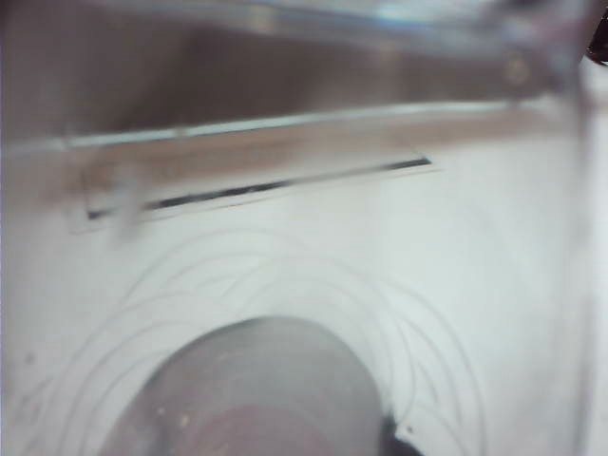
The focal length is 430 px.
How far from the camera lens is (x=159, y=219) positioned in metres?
0.371

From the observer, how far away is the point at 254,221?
0.383 meters

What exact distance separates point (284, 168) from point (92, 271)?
0.718 ft

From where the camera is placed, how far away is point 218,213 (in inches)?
15.28

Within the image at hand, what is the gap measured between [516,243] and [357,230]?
0.481ft

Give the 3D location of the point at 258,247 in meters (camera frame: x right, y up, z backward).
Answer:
(-0.044, -0.015, -0.356)

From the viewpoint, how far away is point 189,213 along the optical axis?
38.3 cm

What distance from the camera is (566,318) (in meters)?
0.326

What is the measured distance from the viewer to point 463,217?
1.389 ft

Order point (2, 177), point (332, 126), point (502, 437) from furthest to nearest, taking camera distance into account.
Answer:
point (332, 126)
point (2, 177)
point (502, 437)

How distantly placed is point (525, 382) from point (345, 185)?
0.808 feet

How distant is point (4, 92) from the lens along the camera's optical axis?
39.3cm

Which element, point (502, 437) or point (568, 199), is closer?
point (502, 437)

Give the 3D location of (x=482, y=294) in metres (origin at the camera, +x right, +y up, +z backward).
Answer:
(0.133, -0.051, -0.338)

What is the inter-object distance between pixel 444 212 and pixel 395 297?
5.52 inches

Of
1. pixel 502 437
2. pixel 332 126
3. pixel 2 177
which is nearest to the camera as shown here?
pixel 502 437

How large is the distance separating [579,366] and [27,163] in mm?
498

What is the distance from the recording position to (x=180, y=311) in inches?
11.59

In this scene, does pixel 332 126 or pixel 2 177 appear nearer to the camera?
pixel 2 177

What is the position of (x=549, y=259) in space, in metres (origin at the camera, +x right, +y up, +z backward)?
(0.210, -0.027, -0.383)

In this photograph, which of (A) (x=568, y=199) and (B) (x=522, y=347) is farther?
(A) (x=568, y=199)

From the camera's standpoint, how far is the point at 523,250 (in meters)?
0.391

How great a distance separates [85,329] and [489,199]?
15.36 inches
